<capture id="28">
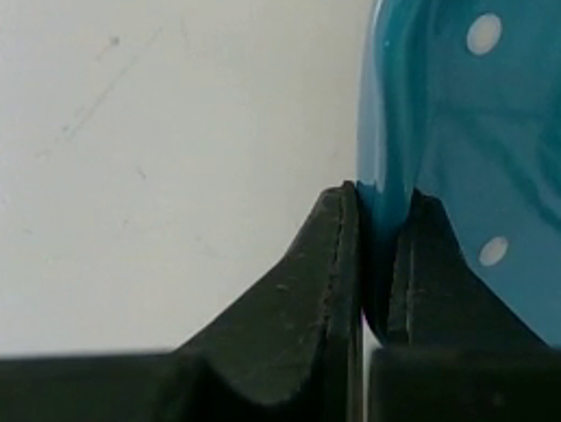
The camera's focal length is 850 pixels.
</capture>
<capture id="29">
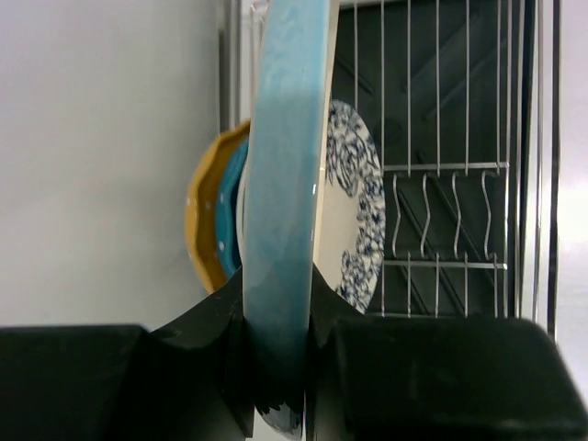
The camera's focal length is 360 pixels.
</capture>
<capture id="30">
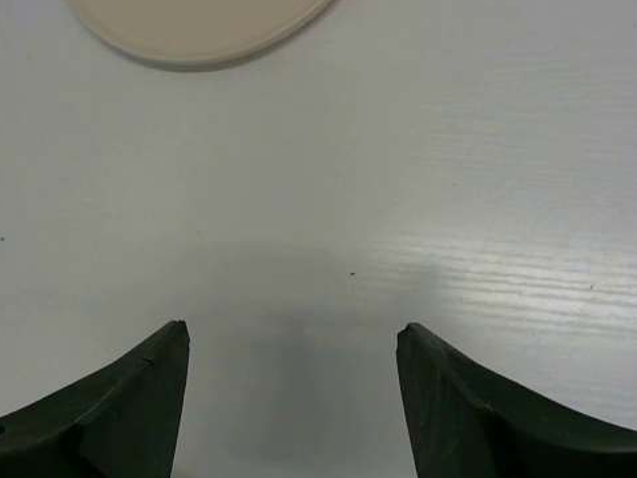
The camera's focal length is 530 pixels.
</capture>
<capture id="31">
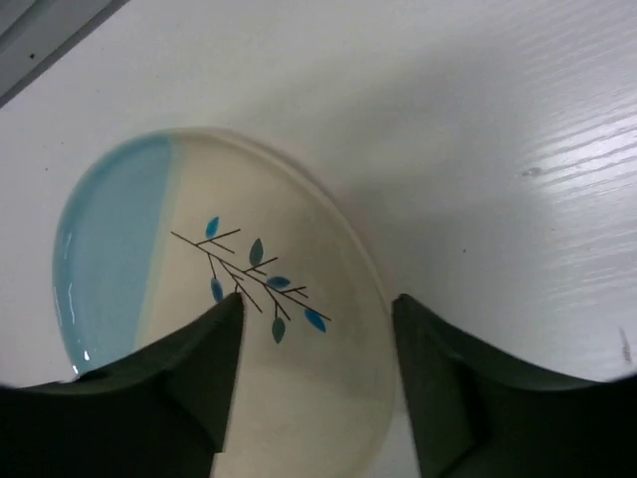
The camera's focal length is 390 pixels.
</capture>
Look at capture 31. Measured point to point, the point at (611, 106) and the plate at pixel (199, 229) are 180 mm apart.
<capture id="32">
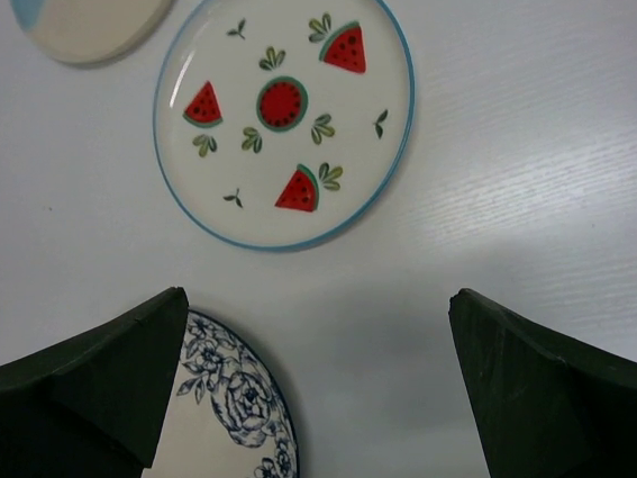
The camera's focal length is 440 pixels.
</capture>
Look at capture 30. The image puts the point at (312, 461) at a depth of 264 mm.
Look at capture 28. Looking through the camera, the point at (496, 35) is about 140 mm away.
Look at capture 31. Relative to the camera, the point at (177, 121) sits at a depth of 195 mm.
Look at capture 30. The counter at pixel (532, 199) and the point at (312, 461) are 172 mm apart.
